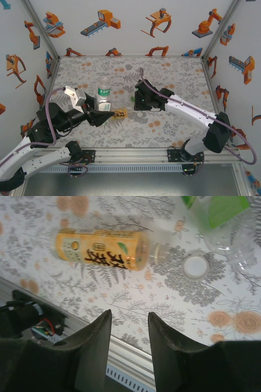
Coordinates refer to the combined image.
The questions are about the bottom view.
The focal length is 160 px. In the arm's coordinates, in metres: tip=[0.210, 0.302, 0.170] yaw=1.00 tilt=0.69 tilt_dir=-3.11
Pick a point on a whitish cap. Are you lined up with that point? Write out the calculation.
Whitish cap: at (195, 266)
Going straight down, the gripper lands at: (168, 279)
Error right in the image ≈ 0.042 m
Error up in the image ≈ 0.025 m
Image right, in the arm's axes = (cos(yaw), sin(yaw)) = (cos(1.00), sin(1.00)) = (0.540, 0.841)
Image up, in the arm's axes = (-sin(yaw), cos(yaw)) = (-0.841, 0.540)
Move = error right × image right + error up × image up = 0.042 × (0.540, 0.841) + 0.025 × (-0.841, 0.540) = (0.002, 0.049) m
New position = tip + move = (0.210, 0.302) + (0.002, 0.049) = (0.212, 0.351) m
Distance to move = √(0.002² + 0.049²) = 0.049 m
Lined up (within 0.02 m)? 0.049 ≥ 0.02, so no
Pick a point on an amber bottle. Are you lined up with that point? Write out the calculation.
Amber bottle: at (102, 249)
Going straight down, the gripper lands at: (168, 279)
Error right in the image ≈ -0.091 m
Error up in the image ≈ 0.051 m
Image right, in the arm's axes = (cos(yaw), sin(yaw)) = (cos(1.00), sin(1.00)) = (0.540, 0.841)
Image up, in the arm's axes = (-sin(yaw), cos(yaw)) = (-0.841, 0.540)
Move = error right × image right + error up × image up = -0.091 × (0.540, 0.841) + 0.051 × (-0.841, 0.540) = (-0.092, -0.049) m
New position = tip + move = (0.210, 0.302) + (-0.092, -0.049) = (0.118, 0.253) m
Distance to move = √((-0.092)² + (-0.049)²) = 0.104 m
Lined up (within 0.02 m)? 0.104 ≥ 0.02, so no
